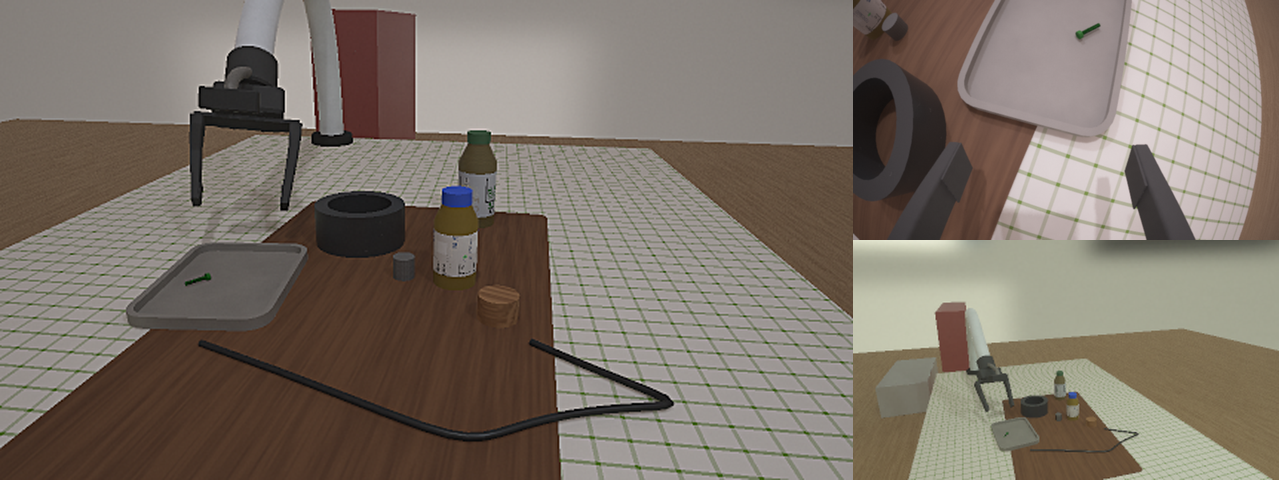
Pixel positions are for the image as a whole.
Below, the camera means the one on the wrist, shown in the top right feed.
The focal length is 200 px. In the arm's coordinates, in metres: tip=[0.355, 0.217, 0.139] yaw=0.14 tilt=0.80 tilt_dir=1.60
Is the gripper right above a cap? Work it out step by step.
Cap: at (895, 26)
Where the gripper would land, going straight down: (1044, 157)
Offset right in the picture: about -0.161 m
Offset up in the picture: about 0.119 m
Picture right, in the arm's axes = (cos(yaw), sin(yaw)) = (cos(0.14), sin(0.14)) = (0.990, 0.140)
Picture up, in the arm's axes = (-sin(yaw), cos(yaw)) = (-0.140, 0.990)
Move = offset right * picture right + offset up * picture up = -0.161 * (0.990, 0.140) + 0.119 * (-0.140, 0.990) = (-0.176, 0.095) m
New position = tip + move = (0.355, 0.217) + (-0.176, 0.095) = (0.179, 0.312) m
Distance to move = sqrt((-0.176)^2 + 0.095^2) = 0.200 m
Lined up (within 0.02 m)? 0.200 >= 0.02, so no
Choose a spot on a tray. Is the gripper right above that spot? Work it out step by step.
Tray: at (1049, 63)
Where the gripper would land, going straight down: (1044, 157)
Offset right in the picture: about 0.003 m
Offset up in the picture: about 0.075 m
Picture right, in the arm's axes = (cos(yaw), sin(yaw)) = (cos(0.14), sin(0.14)) = (0.990, 0.140)
Picture up, in the arm's axes = (-sin(yaw), cos(yaw)) = (-0.140, 0.990)
Move = offset right * picture right + offset up * picture up = 0.003 * (0.990, 0.140) + 0.075 * (-0.140, 0.990) = (-0.008, 0.075) m
New position = tip + move = (0.355, 0.217) + (-0.008, 0.075) = (0.347, 0.292) m
Distance to move = sqrt((-0.008)^2 + 0.075^2) = 0.075 m
Lined up (within 0.02 m)? 0.075 >= 0.02, so no
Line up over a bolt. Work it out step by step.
Bolt: at (1085, 31)
Where the gripper would land, going straight down: (1044, 157)
Offset right in the picture: about 0.032 m
Offset up in the picture: about 0.107 m
Picture right, in the arm's axes = (cos(yaw), sin(yaw)) = (cos(0.14), sin(0.14)) = (0.990, 0.140)
Picture up, in the arm's axes = (-sin(yaw), cos(yaw)) = (-0.140, 0.990)
Move = offset right * picture right + offset up * picture up = 0.032 * (0.990, 0.140) + 0.107 * (-0.140, 0.990) = (0.017, 0.110) m
New position = tip + move = (0.355, 0.217) + (0.017, 0.110) = (0.372, 0.327) m
Distance to move = sqrt(0.017^2 + 0.110^2) = 0.111 m
Lined up before the move (within 0.02 m)? 0.111 >= 0.02, so no
